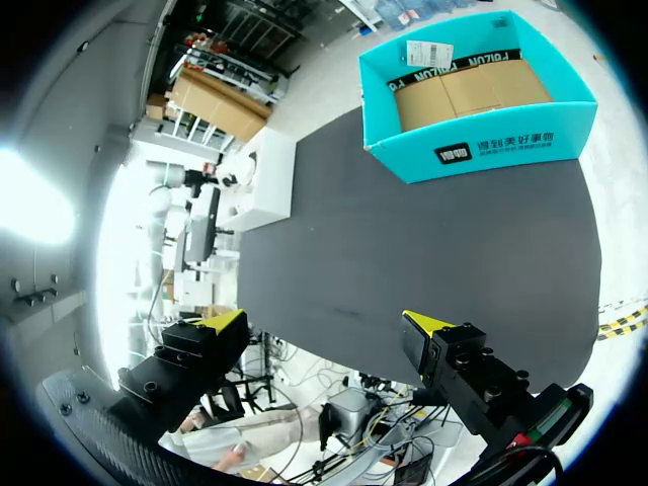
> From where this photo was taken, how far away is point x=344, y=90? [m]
1.829 metres
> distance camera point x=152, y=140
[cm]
342.5 centimetres
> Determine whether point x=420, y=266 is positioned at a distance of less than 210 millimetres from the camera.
No
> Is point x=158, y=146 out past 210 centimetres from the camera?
Yes
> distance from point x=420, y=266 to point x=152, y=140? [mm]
5724 millimetres
